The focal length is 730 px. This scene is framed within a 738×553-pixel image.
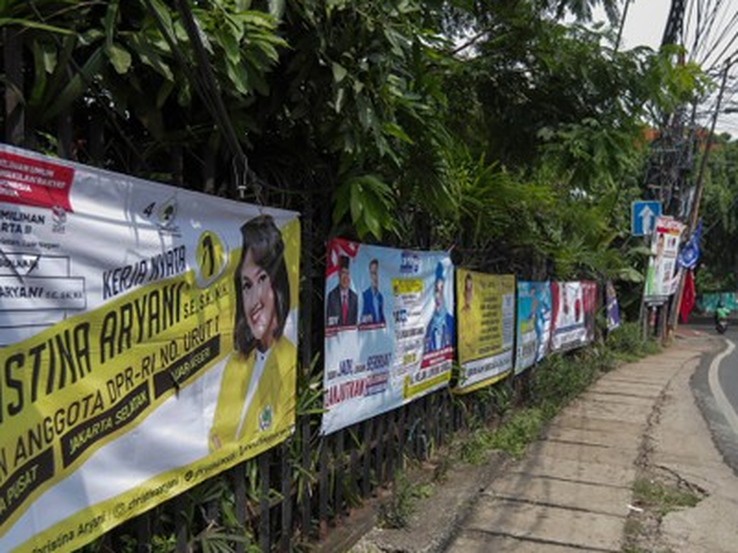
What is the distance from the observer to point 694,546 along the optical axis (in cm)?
410

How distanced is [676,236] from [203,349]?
56.3 feet

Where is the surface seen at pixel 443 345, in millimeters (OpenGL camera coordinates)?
(522, -487, -5076)

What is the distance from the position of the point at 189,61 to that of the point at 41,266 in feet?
2.36

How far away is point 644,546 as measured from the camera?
13.3 ft

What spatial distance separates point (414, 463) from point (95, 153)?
341 centimetres

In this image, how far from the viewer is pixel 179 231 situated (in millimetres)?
2332

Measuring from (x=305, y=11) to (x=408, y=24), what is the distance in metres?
0.57

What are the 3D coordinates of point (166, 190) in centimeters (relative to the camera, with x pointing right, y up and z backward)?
(-63, 27, -227)

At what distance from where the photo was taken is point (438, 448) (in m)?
5.38

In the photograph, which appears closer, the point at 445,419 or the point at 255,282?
the point at 255,282

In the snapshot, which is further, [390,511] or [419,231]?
[419,231]

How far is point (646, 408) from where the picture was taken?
8.76m

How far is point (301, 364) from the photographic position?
3348 millimetres

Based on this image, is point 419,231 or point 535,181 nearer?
point 419,231

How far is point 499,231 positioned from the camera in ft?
20.3

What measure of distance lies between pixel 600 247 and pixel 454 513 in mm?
8868

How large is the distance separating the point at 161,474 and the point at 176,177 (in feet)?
3.19

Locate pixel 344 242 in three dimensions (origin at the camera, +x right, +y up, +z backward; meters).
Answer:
(-0.12, 0.16, -3.48)

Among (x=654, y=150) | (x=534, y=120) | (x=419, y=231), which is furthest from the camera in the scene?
(x=654, y=150)

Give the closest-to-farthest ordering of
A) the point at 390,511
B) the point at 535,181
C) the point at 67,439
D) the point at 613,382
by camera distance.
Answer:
1. the point at 67,439
2. the point at 390,511
3. the point at 535,181
4. the point at 613,382

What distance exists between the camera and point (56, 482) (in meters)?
1.82

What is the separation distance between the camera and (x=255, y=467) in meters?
2.95
